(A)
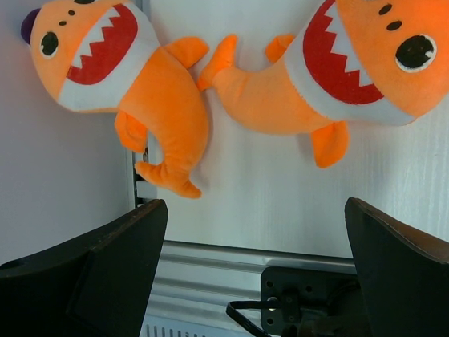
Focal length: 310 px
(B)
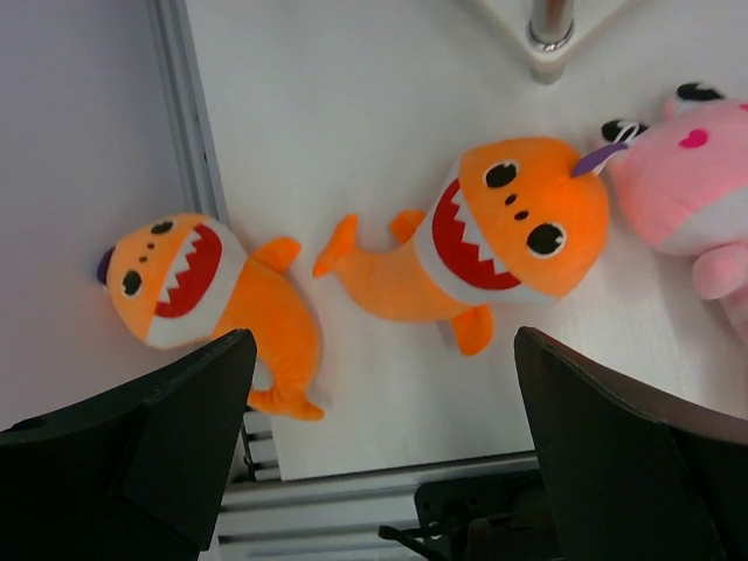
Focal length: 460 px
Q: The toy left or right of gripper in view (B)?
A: right
